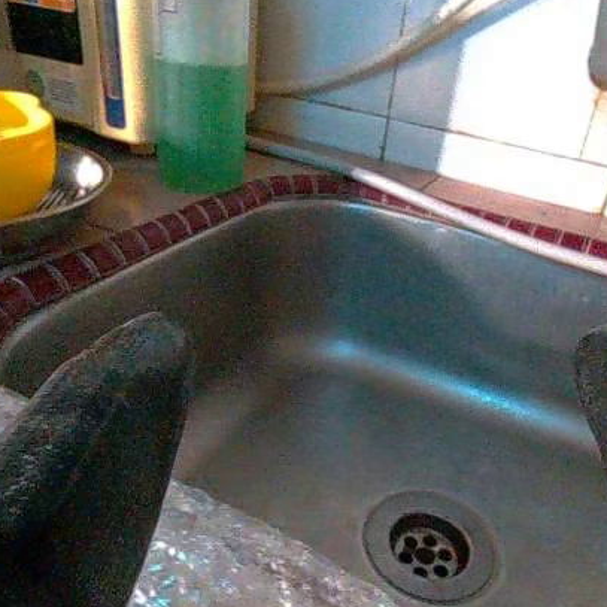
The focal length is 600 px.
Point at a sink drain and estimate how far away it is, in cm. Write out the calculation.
Position in the image: (430, 545)
Edges: (368, 516), (491, 577)
Apparent size = sqrt((491 - 368)^2 + (577 - 516)^2) = 137 px
True size ≈ 8.2 cm
Depth = focal length * true size / apparent size = 600 * 8.2 / 137 = 35.9 cm
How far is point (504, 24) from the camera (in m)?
0.445
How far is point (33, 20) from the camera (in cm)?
41.4
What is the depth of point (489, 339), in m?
0.449
